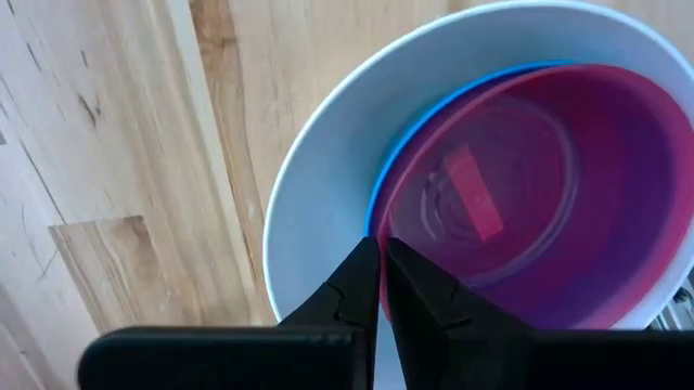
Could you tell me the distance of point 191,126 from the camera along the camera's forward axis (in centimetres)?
15.9

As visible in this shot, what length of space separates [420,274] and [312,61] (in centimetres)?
11.3

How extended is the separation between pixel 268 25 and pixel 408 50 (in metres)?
0.074

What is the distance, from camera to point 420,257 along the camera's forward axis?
0.089 meters

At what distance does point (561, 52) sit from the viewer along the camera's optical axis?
0.113 m

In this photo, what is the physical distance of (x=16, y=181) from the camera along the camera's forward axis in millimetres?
160

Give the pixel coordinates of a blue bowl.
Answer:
(392,178)

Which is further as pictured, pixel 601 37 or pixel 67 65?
pixel 67 65

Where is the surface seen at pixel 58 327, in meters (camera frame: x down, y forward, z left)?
(0.071, 0.192, 0.161)

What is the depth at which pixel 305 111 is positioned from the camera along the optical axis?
16.2 centimetres

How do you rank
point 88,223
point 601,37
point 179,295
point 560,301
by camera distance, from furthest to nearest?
point 179,295 → point 88,223 → point 560,301 → point 601,37

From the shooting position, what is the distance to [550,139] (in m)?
0.141

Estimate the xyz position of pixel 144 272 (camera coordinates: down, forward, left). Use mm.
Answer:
(39, 185, 109)

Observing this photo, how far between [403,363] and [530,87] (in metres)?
0.100

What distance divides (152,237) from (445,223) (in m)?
0.144

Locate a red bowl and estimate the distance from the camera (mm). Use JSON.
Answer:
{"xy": [542, 195], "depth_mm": 152}

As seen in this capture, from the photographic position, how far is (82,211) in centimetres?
16.9

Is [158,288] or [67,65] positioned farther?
[158,288]

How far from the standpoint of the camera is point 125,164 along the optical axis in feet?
0.532
